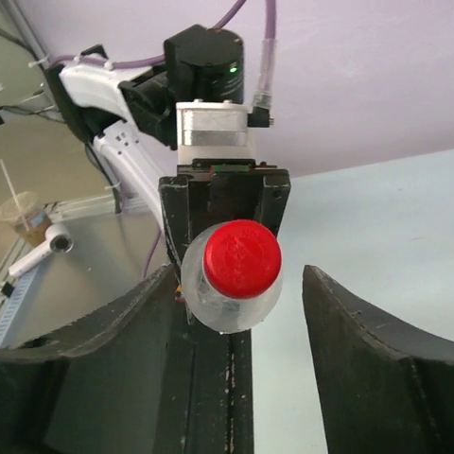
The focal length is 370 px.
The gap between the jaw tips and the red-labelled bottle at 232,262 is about 0.006 m.
